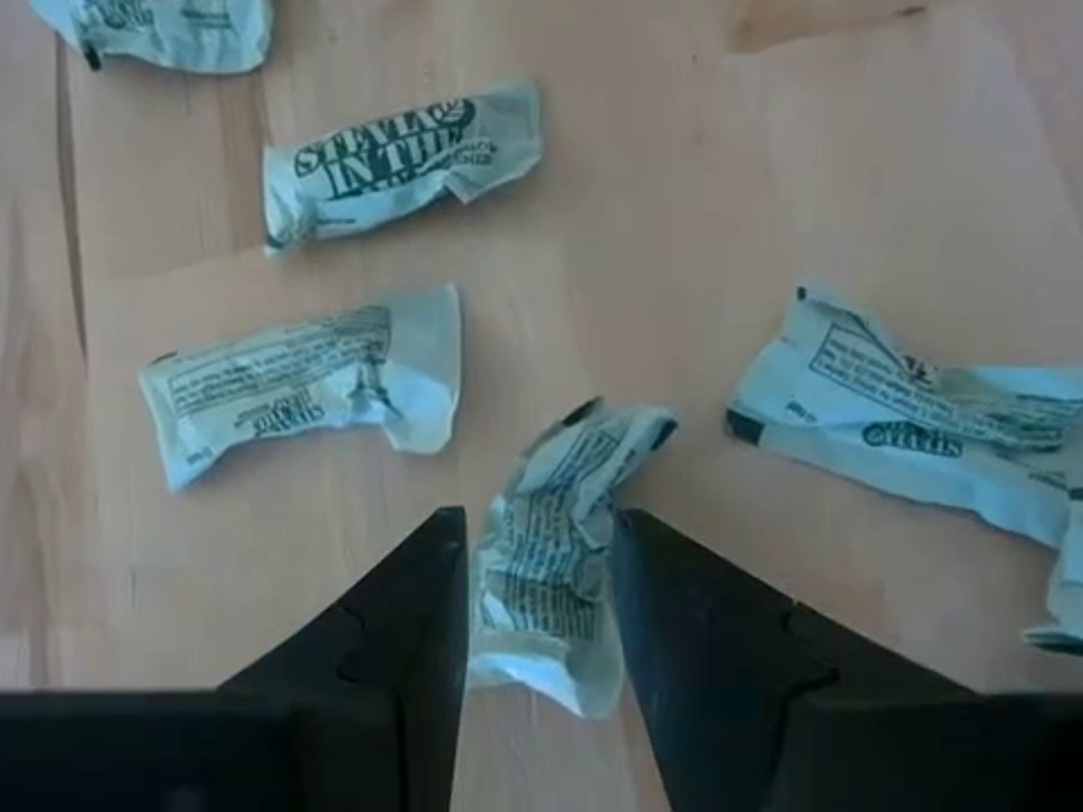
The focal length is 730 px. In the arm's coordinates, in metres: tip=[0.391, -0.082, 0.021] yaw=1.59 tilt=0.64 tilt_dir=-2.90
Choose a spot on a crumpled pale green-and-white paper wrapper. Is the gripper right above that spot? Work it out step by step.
Crumpled pale green-and-white paper wrapper: at (553, 553)
Going straight down, the gripper lands at: (544, 542)
Offset right in the image ≈ 0.001 m
Offset up in the image ≈ -0.002 m
Image right, in the arm's axes = (cos(yaw), sin(yaw)) = (cos(1.59), sin(1.59)) = (-0.019, 1.000)
Image up, in the arm's axes = (-sin(yaw), cos(yaw)) = (-1.000, -0.019)
Move = offset right · image right + offset up · image up = 0.001 · (-0.019, 1.000) + (-0.002) · (-1.000, -0.019) = (0.002, 0.001) m
Goal = tip + move = (0.391, -0.082) + (0.002, 0.001) = (0.393, -0.081) m
Length of the move = √(0.002² + 0.001²) = 0.002 m
Lined up (within 0.02 m)? 0.002 < 0.02, so yes
